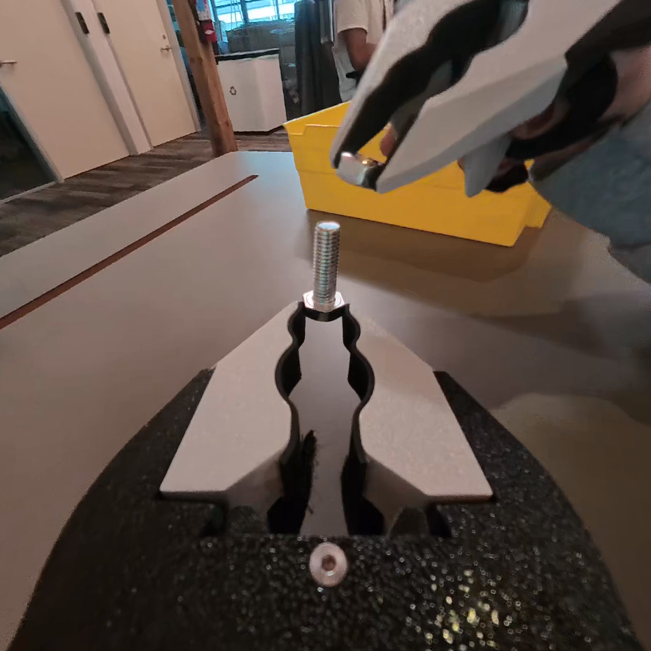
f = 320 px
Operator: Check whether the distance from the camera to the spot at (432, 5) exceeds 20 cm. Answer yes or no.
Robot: No
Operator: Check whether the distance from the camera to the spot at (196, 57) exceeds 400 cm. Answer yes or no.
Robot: No
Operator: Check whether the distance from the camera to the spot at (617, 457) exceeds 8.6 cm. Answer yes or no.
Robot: Yes
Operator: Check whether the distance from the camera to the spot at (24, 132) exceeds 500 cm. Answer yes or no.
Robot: No
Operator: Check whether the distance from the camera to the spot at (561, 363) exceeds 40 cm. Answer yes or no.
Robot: No
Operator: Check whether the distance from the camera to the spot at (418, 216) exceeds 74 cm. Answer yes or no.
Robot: No
